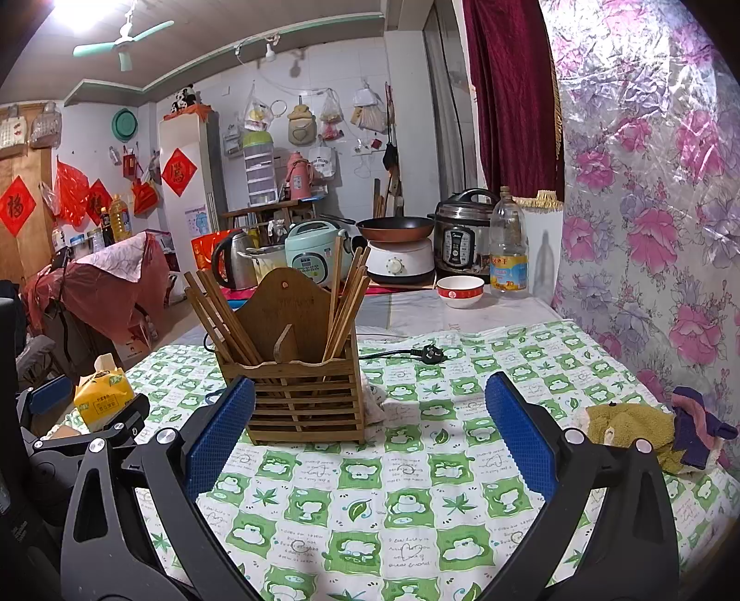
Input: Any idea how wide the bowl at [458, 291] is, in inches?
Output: 4.4 in or so.
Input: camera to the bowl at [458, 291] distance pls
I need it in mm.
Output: It's about 645 mm away.
